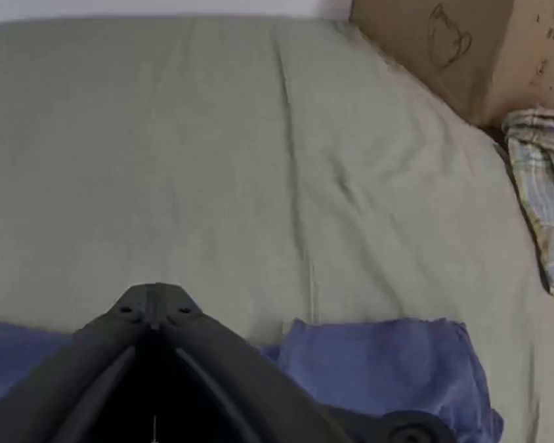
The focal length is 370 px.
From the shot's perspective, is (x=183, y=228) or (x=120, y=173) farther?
(x=120, y=173)

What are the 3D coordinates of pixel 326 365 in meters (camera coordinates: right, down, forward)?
(0.045, 0.115, 0.296)

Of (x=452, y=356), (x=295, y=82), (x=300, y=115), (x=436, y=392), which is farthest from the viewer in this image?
(x=295, y=82)

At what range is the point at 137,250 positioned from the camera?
341mm

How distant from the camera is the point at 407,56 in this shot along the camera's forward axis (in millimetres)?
826

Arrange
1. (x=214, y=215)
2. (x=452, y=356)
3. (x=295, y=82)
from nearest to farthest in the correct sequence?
(x=452, y=356) → (x=214, y=215) → (x=295, y=82)

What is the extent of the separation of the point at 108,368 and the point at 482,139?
71.3 cm

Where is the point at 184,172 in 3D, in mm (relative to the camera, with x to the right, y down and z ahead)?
(-109, -58, 430)

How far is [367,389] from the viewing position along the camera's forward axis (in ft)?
0.939

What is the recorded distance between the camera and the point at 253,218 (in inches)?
15.81

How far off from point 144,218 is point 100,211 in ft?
0.163

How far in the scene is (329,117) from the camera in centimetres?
58.2

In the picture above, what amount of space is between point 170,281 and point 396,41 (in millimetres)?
826

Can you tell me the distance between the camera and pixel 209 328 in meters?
0.091

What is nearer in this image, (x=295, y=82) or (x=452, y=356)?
(x=452, y=356)

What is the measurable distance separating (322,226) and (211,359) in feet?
1.117

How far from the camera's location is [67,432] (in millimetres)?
54

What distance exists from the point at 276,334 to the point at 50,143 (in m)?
0.366

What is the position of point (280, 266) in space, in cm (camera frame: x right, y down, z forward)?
(0.5, 4.3, 36.5)

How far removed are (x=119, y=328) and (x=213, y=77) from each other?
1.994 ft

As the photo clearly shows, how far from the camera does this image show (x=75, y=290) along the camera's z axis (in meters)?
0.294

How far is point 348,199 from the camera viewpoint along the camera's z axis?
45.2 cm

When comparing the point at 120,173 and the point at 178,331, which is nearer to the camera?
the point at 178,331
